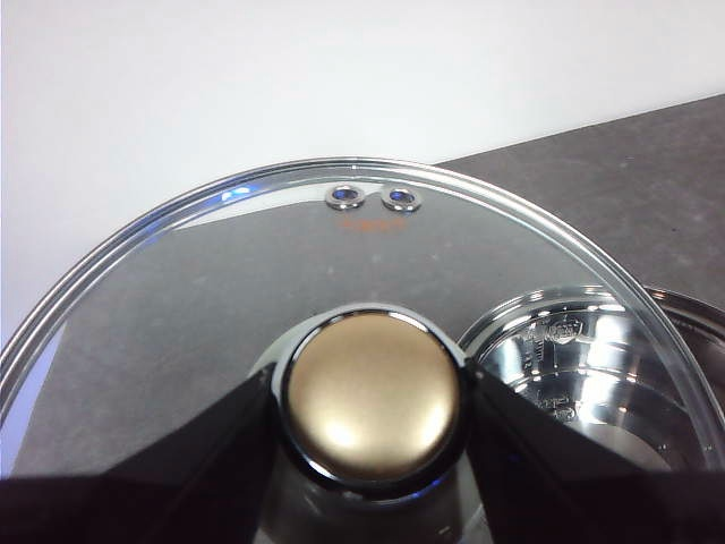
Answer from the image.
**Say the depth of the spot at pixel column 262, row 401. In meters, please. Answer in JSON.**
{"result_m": 0.107}

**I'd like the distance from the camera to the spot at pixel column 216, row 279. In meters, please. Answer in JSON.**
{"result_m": 0.609}

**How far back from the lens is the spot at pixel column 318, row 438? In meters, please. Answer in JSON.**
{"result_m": 0.102}

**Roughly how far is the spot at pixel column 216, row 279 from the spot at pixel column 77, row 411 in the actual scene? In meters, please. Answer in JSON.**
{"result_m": 0.206}

